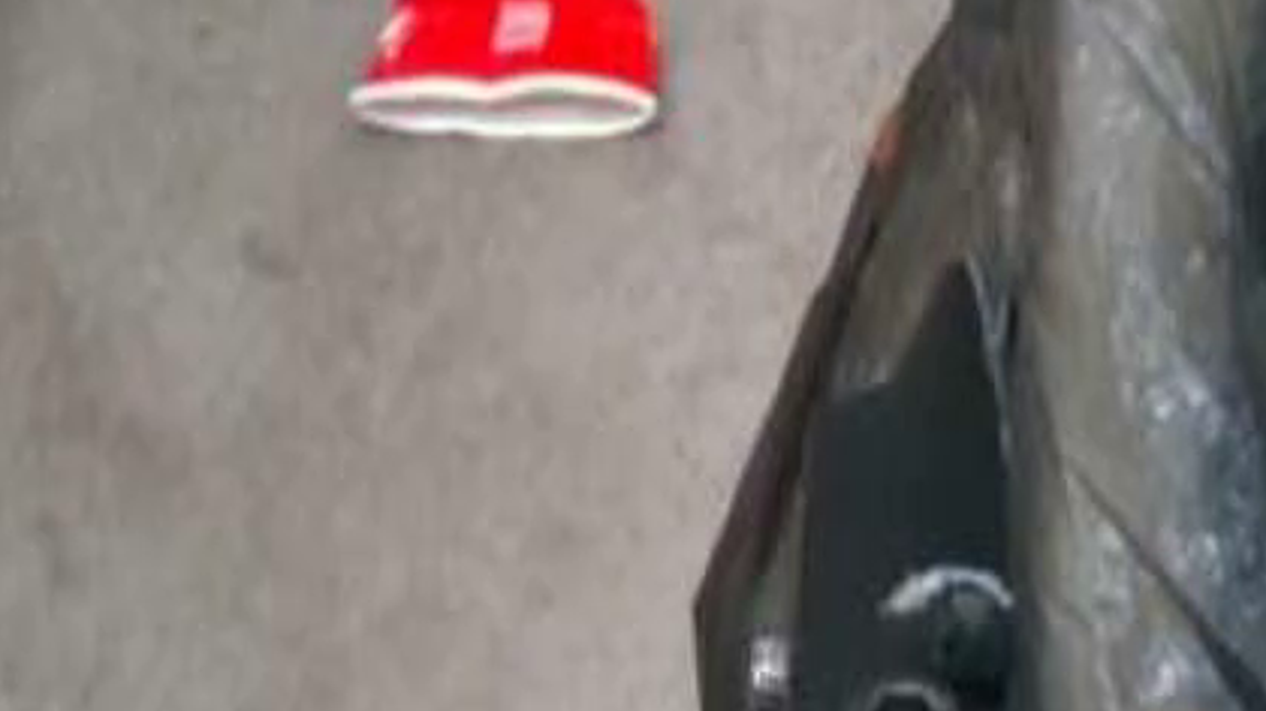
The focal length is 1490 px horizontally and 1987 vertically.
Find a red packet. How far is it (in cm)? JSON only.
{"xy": [513, 37], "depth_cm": 78.1}
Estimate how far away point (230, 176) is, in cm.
75.3
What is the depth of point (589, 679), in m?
0.57
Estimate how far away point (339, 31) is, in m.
0.82
